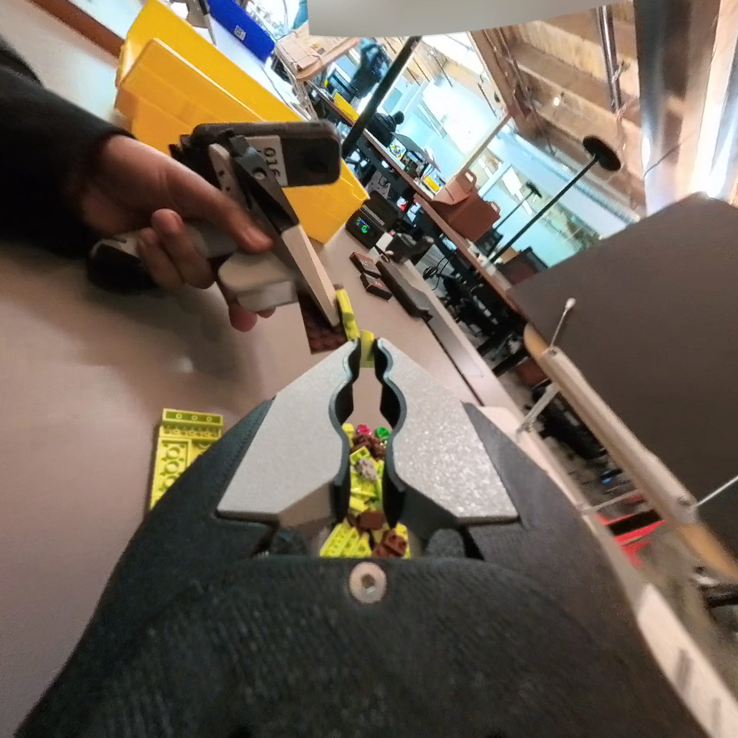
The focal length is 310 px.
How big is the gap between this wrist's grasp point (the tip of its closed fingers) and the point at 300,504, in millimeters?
98

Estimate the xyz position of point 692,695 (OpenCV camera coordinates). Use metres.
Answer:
(0.370, 0.372, 0.353)

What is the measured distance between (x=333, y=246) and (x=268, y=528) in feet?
1.760

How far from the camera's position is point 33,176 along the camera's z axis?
17.3 cm

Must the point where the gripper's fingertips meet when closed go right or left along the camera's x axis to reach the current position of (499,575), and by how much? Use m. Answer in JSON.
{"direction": "right", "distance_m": 0.021}

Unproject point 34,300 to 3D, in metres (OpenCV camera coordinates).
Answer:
(-0.189, -0.038, 0.175)

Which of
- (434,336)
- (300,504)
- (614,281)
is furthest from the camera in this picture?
(434,336)

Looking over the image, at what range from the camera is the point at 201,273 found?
0.210 m

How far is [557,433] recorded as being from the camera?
1906 millimetres

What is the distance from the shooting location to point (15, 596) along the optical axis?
11.0 cm

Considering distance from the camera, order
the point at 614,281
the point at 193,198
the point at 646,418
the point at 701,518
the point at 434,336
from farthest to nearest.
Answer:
the point at 434,336, the point at 614,281, the point at 646,418, the point at 701,518, the point at 193,198

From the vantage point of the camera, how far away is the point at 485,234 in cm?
385.4

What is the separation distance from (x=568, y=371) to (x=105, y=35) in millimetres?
769

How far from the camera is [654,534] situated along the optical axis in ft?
5.401

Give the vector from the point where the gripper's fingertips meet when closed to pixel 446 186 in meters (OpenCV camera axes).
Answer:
(0.558, -1.293, 2.066)

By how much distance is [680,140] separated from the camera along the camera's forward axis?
3.174 meters

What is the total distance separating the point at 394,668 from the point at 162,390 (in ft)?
0.653

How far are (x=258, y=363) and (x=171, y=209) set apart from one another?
0.118 meters

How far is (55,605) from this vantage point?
0.114m

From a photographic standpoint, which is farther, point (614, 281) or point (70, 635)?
point (614, 281)

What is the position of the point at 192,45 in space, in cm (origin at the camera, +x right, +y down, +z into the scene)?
(-23.6, -43.1, 41.3)

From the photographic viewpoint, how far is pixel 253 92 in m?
0.474

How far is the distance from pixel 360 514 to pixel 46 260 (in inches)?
10.13

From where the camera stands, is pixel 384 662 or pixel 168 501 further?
pixel 168 501

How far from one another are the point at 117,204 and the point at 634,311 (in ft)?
1.737

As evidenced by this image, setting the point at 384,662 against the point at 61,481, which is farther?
the point at 61,481

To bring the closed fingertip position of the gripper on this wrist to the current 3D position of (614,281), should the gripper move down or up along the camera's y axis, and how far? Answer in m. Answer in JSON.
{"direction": "up", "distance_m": 0.103}
